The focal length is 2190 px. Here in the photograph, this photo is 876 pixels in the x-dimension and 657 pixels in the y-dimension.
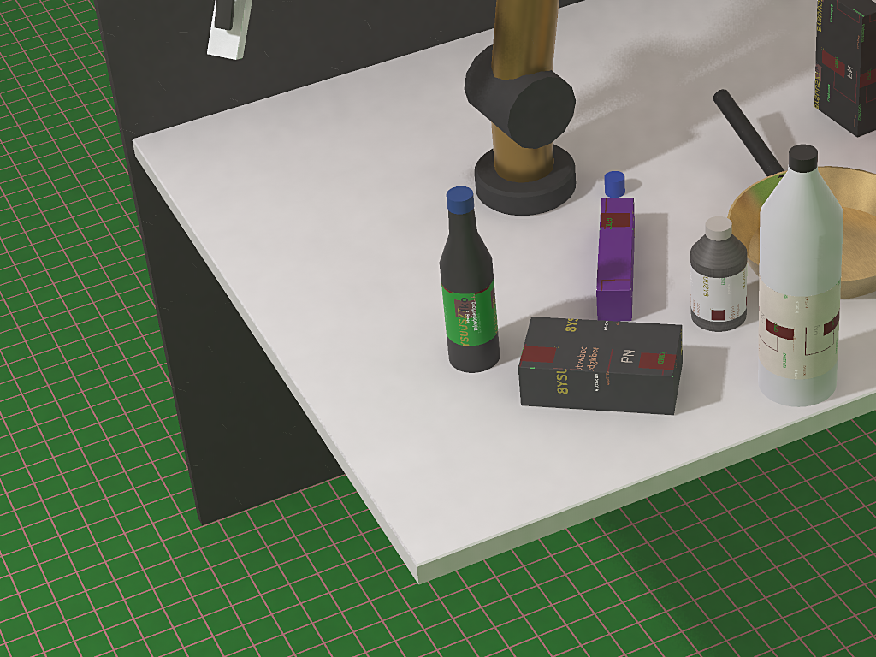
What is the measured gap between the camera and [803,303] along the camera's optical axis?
2.35 meters

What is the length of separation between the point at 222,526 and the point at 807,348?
4.279 feet

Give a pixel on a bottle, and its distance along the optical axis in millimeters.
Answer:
[800,285], 2337 millimeters

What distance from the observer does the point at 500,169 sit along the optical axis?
2779 millimetres

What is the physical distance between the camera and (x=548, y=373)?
2.44 m

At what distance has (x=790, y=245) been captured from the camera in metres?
2.31

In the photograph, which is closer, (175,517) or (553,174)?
(553,174)

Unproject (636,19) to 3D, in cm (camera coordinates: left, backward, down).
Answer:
(-28.4, -313.6, -44.3)

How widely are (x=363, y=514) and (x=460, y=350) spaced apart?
0.95m

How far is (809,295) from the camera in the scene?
2.35 meters

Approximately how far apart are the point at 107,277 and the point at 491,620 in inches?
44.98

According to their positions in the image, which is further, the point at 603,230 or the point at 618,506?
the point at 603,230

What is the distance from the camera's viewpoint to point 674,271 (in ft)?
8.72

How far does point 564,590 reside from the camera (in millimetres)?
3253

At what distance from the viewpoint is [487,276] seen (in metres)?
2.46

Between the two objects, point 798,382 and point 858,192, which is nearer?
point 798,382

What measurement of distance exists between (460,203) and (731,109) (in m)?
0.55

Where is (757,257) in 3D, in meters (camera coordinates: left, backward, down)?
(-0.388, -2.658, -0.086)
